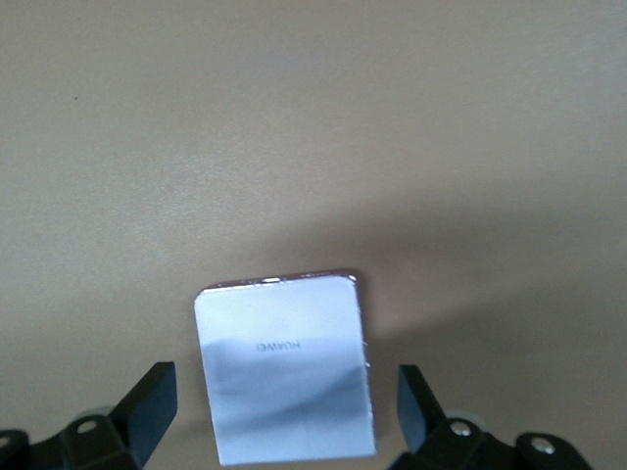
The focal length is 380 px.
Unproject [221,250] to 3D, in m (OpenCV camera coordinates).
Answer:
(-0.046, 0.007, 0.184)

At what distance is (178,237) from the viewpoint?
0.606 feet

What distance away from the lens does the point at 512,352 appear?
0.179 m

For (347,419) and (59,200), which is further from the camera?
(59,200)

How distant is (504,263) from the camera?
0.177m

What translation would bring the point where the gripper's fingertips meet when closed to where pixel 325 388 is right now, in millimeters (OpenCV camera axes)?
(15, 7, 3)

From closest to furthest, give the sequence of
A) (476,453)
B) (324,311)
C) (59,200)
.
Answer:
1. (476,453)
2. (324,311)
3. (59,200)

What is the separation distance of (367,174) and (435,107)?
4.4cm

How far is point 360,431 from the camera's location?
16.7 cm

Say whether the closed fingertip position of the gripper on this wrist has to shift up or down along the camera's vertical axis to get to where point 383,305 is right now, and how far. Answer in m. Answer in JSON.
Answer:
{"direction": "up", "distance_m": 0.027}

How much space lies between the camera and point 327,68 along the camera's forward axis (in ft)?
0.583

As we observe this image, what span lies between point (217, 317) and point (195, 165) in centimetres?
7.3

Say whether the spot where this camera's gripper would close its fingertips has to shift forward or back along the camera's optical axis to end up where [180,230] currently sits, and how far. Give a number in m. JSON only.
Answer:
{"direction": "forward", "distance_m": 0.021}

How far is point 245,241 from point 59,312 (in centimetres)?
10.3

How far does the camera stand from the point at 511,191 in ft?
0.576

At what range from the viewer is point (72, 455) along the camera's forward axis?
0.095 metres

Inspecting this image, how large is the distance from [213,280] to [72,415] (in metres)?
0.103

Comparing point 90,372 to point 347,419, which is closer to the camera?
point 347,419

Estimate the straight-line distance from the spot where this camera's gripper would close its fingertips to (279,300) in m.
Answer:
0.032

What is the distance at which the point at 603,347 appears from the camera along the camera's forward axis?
17.6 cm

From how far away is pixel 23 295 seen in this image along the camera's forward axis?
19.1 centimetres

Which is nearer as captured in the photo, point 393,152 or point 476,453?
point 476,453

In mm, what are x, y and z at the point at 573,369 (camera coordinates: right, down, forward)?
(122, 63, 178)

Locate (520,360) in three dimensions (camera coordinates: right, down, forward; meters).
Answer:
(0.097, 0.059, 0.179)

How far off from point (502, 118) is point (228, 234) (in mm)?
139

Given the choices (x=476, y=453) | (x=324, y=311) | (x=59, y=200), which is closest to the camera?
(x=476, y=453)

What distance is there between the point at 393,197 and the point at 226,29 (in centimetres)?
11.2
